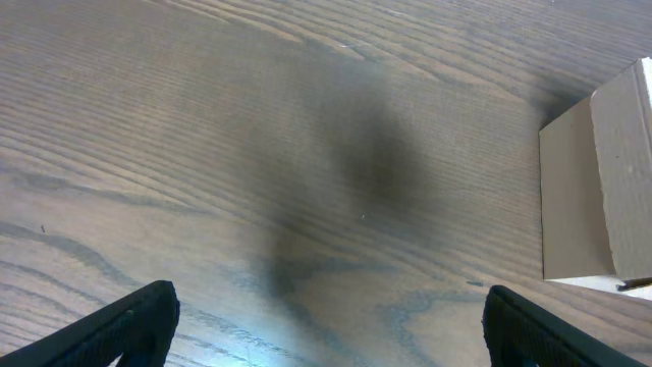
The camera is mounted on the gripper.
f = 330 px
- From this vantage point, how far off is the point at column 35, row 62?
- I'd estimate 0.290 m.
- Compute the depth difference, the point at column 418, row 73 minus the point at column 179, row 223.
- Roughly 0.059 m farther from the camera.
- Estimate the distance between the camera and the point at column 351, row 70.
- About 0.308 m.
- 0.5 m — is the point at column 179, row 60 closer than that to the camera?
- yep
- What's the depth of the point at column 194, row 106 in this frame?
- Around 0.286 m.
- What is the true 3D distance from the point at column 303, row 88 to the point at column 179, row 223?
- 0.155 m
